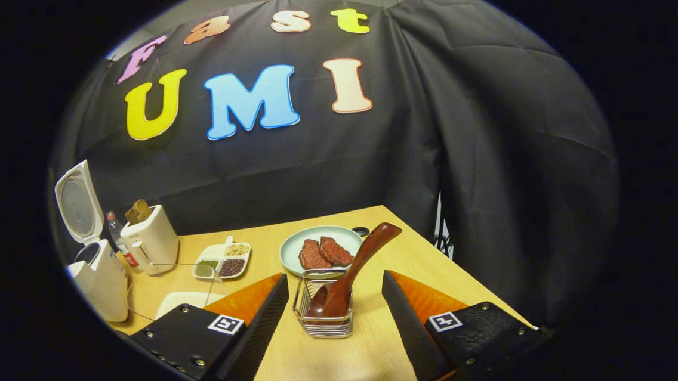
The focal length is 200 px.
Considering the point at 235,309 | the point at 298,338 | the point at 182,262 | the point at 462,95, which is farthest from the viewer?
the point at 462,95

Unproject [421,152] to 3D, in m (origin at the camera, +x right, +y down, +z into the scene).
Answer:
(0.328, -0.172, 0.712)

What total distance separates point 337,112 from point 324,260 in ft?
1.87

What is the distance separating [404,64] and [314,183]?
73.1 centimetres

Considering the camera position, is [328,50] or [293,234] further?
[328,50]

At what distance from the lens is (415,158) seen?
2.366ft

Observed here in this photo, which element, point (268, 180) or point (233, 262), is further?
point (268, 180)

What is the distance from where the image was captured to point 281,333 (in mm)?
207

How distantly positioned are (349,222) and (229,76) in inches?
29.01

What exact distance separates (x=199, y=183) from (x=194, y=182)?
24mm

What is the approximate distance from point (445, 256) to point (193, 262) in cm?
62.9

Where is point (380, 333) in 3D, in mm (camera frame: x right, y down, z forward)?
(62, 232, 201)

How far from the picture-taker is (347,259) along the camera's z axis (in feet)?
1.23

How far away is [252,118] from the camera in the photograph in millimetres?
583

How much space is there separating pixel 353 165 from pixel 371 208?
192mm

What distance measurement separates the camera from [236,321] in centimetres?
6.1

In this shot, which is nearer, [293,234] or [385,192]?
[293,234]

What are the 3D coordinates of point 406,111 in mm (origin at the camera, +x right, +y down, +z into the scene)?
(281, -373, 704)

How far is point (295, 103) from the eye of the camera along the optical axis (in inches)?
24.32

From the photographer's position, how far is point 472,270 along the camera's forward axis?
1.900 ft

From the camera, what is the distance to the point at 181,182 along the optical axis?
52.6 centimetres

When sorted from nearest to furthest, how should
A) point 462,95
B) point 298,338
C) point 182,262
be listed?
point 298,338 < point 182,262 < point 462,95

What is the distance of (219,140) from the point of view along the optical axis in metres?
0.56
